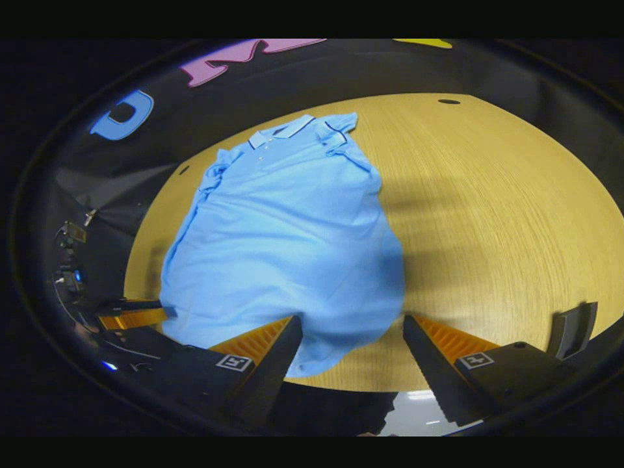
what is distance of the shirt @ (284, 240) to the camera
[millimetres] About 245 millimetres from the camera.
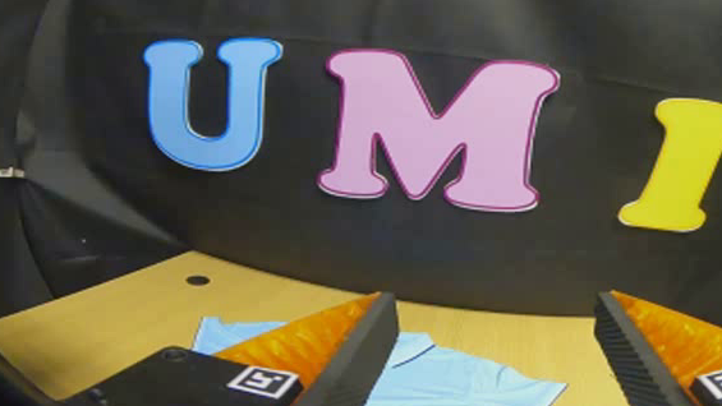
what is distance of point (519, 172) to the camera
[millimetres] About 580 millimetres from the camera.
